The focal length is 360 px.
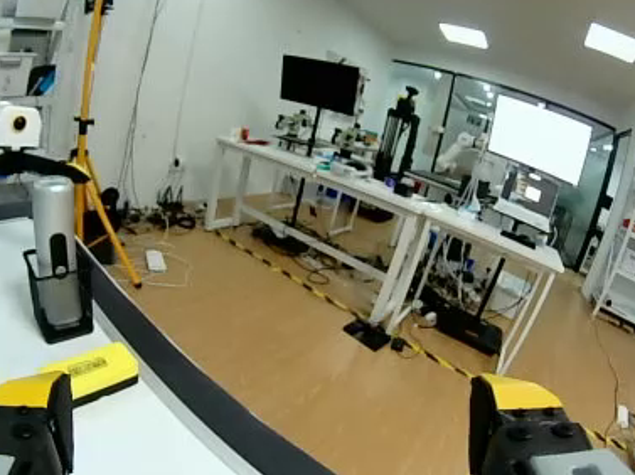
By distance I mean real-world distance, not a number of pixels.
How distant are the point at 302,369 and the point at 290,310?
47.7cm

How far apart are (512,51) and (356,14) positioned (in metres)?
2.264

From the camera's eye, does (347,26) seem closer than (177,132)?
No

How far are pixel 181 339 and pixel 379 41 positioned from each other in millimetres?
5261

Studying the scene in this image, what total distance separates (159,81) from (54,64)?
1.116m

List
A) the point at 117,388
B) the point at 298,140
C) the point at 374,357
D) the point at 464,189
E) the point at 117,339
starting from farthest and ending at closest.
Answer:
the point at 298,140, the point at 464,189, the point at 374,357, the point at 117,339, the point at 117,388

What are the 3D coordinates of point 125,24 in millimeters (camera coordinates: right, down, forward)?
(-1359, -1574, 1978)

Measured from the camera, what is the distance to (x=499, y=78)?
4.739 metres

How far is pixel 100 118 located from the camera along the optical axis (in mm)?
2121

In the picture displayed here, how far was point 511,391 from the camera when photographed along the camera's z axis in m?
0.095

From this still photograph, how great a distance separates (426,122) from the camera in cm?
549.0

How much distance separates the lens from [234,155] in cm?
329.1

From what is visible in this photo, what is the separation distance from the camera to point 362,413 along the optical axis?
1.365m

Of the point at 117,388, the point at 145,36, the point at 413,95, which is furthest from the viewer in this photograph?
the point at 413,95

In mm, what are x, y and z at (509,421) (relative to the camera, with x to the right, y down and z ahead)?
(55, 51, 79)

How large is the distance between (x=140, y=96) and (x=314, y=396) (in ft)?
7.883

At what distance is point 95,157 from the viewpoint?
7.191 feet

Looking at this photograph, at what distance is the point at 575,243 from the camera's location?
4.561 metres

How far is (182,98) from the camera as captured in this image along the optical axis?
2670mm

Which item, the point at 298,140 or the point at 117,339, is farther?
the point at 298,140

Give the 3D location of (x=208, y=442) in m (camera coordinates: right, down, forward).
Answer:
(-0.100, 0.202, 0.294)

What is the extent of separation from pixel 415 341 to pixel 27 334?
1.952 metres
